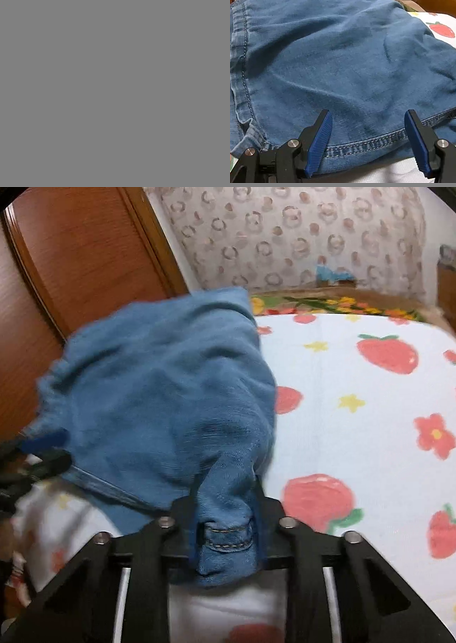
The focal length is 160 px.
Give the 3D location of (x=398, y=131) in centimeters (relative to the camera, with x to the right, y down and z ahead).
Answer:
(4.7, 3.6, 12.7)

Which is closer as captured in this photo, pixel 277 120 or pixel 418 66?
pixel 277 120

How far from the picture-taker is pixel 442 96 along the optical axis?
0.468ft

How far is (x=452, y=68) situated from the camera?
0.152 m

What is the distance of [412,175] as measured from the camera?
0.123 m

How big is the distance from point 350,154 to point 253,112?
0.095 m

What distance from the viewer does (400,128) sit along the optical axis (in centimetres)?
12.8

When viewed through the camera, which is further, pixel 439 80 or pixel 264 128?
pixel 439 80

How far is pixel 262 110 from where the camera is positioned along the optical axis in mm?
130

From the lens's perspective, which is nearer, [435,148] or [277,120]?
[435,148]

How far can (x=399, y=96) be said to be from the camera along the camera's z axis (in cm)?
14.2

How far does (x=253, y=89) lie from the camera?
0.140 m

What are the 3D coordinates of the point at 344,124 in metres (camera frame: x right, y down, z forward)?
(0.000, 0.028, 0.129)

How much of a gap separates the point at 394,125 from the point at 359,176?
59mm

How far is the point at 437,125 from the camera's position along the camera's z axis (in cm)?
14.2

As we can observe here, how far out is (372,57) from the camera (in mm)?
165

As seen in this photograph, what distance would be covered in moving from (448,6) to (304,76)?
1.699 metres

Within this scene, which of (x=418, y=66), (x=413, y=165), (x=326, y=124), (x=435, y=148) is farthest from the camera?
(x=418, y=66)

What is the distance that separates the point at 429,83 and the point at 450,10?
62.89 inches

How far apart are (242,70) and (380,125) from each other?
5.94 inches

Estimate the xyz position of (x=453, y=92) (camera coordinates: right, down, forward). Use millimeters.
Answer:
(124, 4, 146)

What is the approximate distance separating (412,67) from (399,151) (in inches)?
3.61

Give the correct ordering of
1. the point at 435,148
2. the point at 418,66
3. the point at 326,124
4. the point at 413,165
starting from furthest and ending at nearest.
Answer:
the point at 418,66 > the point at 413,165 > the point at 326,124 > the point at 435,148
